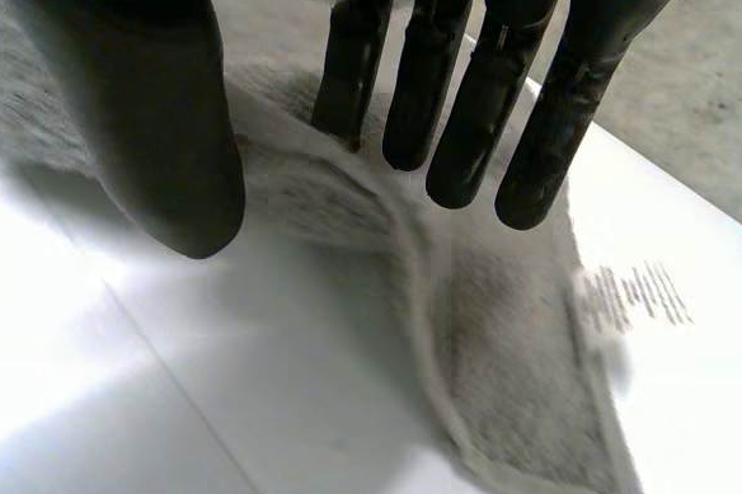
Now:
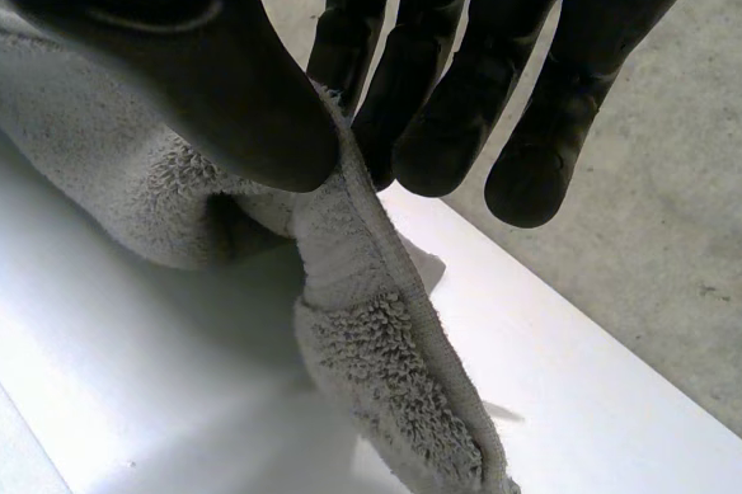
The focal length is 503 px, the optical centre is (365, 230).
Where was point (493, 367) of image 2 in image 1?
[702, 310]
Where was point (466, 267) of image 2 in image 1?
[633, 190]
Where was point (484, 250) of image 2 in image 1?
[646, 172]
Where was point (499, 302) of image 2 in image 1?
[682, 232]
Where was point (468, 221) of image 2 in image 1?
[618, 139]
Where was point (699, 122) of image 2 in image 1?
out of view
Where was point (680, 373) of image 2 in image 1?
out of view
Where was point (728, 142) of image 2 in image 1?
out of view
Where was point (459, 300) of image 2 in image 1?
[637, 227]
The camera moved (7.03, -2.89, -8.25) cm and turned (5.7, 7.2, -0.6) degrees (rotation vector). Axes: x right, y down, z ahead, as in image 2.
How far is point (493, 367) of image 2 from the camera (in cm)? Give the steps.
Match in image 1: (702, 310)
Lens distortion: small
With the camera's turn undone = (702, 310) rotated by (-5.7, -7.2, 0.6) degrees = (622, 358)
Parallax in x = 622 - 493 = 129 px
Pixels from centre = 622 - 365 = 257 px
Depth = (focal length * move right - pixels from centre * move ahead) / parallax = (503 * 7.03 - 257 * (-8.25)) / 129 = (3536.09 - (-2120.25)) / 129 = 5656.34 / 129 = 43.8 cm
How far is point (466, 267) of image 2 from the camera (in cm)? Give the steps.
Match in image 1: (633, 190)
Lens distortion: small
With the camera's turn undone = (633, 190) rotated by (-5.7, -7.2, 0.6) degrees = (556, 243)
Parallax in x = 556 - 466 = 90 px
Pixels from centre = 556 - 365 = 191 px
Depth = (focal length * move right - pixels from centre * move ahead) / parallax = (503 * 7.03 - 191 * (-8.25)) / 90 = (3536.09 - (-1575.75)) / 90 = 5111.84 / 90 = 56.8 cm
